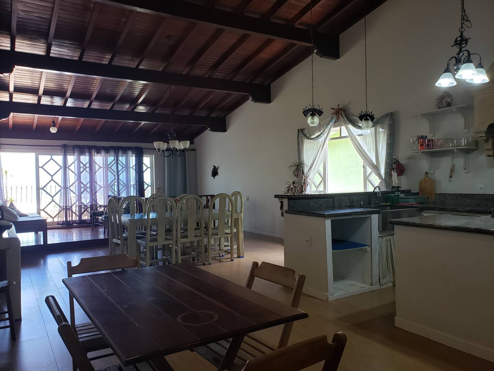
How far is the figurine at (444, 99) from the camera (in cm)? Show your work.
Edge pixels: (444, 91), (444, 108)
Real size ≈ 22.2 cm
Size in pixels = 108 − 91 = 17 px
Focal length ≈ 370 px
Distance from the camera = focal length × real size ÷ size in pixels = 370 × 22.2 ÷ 17 = 483.2 cm
